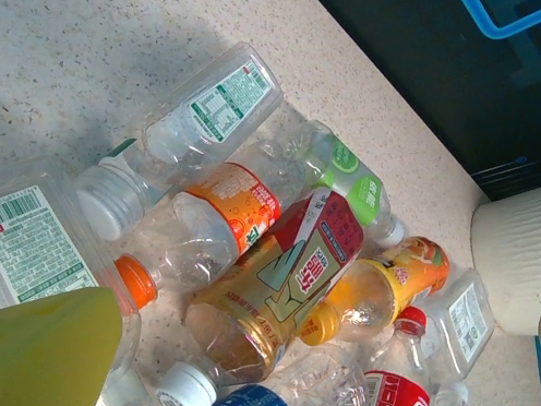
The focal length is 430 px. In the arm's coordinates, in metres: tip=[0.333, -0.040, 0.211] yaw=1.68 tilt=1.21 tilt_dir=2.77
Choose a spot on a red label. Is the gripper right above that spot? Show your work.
Red label: pixel (279, 293)
Where the gripper would land: (14, 351)
Gap right in the picture ~ 0.113 m
Gap up in the picture ~ 0.038 m
Picture right, in the arm's axes = (cos(yaw), sin(yaw)) = (cos(1.68), sin(1.68)) = (-0.109, 0.994)
Picture up, in the arm's axes = (-sin(yaw), cos(yaw)) = (-0.994, -0.109)
Move = gap right * picture right + gap up * picture up = 0.113 * (-0.109, 0.994) + 0.038 * (-0.994, -0.109) = (-0.050, 0.108) m
Target = tip + move = (0.333, -0.040) + (-0.050, 0.108) = (0.283, 0.068) m
Distance to move = sqrt((-0.050)**2 + 0.108**2) = 0.119 m
Lined up (within 0.02 m)? 0.119 >= 0.02, so no
